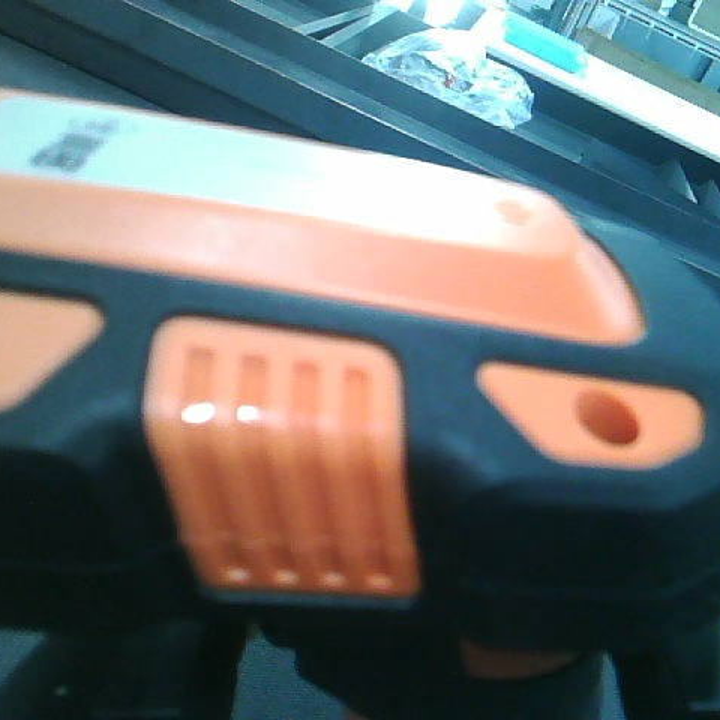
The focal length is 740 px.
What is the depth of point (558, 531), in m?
0.070
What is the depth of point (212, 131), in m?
0.087
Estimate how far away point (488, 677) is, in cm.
7.4
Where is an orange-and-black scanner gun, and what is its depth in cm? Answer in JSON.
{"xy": [345, 392], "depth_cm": 5.7}
